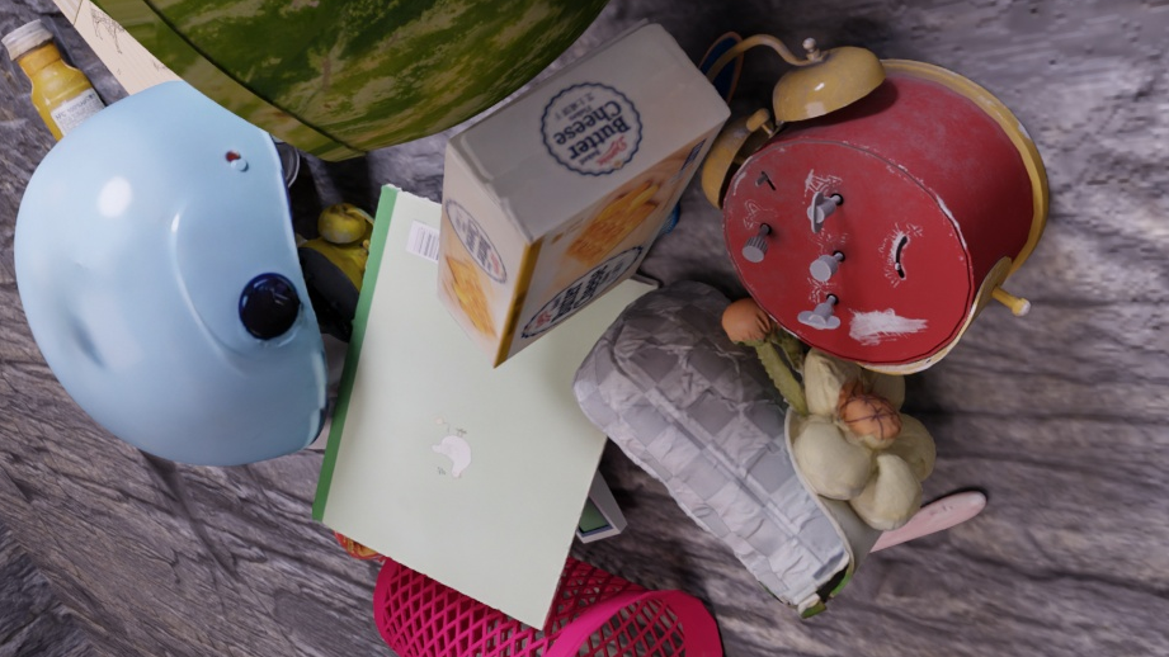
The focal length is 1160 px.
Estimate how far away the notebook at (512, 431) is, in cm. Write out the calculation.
Opposite edges: (636, 279), (520, 622)
Physical size across the line of sight: about 23.0 cm
Size in the image = sqrt((636 - 520)^2 + (622 - 279)^2) = 362 px
Depth = focal length * physical size / size in the image = 1160 * 23.0 / 362 = 73.7 cm
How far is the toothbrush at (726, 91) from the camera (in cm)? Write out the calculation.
Opposite edges: (719, 36), (676, 226)
Physical size across the line of sight: about 9.7 cm
Size in the image = sqrt((719 - 676)^2 + (226 - 36)^2) = 195 px
Depth = focal length * physical size / size in the image = 1160 * 9.7 / 195 = 57.7 cm
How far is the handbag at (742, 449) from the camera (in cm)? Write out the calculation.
Opposite edges: (616, 318), (861, 561)
Physical size across the line of sight: about 17.5 cm
Size in the image = sqrt((861 - 616)^2 + (561 - 318)^2) = 345 px
Depth = focal length * physical size / size in the image = 1160 * 17.5 / 345 = 58.8 cm
